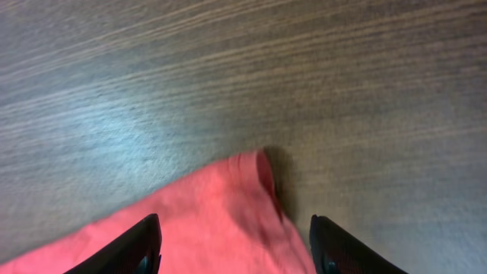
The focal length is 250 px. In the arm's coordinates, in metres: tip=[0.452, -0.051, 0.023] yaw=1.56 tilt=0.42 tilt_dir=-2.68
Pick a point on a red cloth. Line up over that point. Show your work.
Red cloth: at (230, 234)
Going straight down, the gripper lands at: (252, 202)
Offset right in the picture: about -0.012 m
Offset up in the picture: about -0.018 m
Picture right, in the arm's axes = (cos(yaw), sin(yaw)) = (cos(1.56), sin(1.56)) = (0.011, 1.000)
Picture up, in the arm's axes = (-sin(yaw), cos(yaw)) = (-1.000, 0.011)
Move = offset right * picture right + offset up * picture up = -0.012 * (0.011, 1.000) + (-0.018) * (-1.000, 0.011) = (0.018, -0.012) m
Goal = tip + move = (0.452, -0.051) + (0.018, -0.012) = (0.470, -0.063) m
Distance to move = sqrt(0.018^2 + (-0.012)^2) = 0.022 m
Lined up before the move (within 0.02 m)? 0.022 >= 0.02, so no
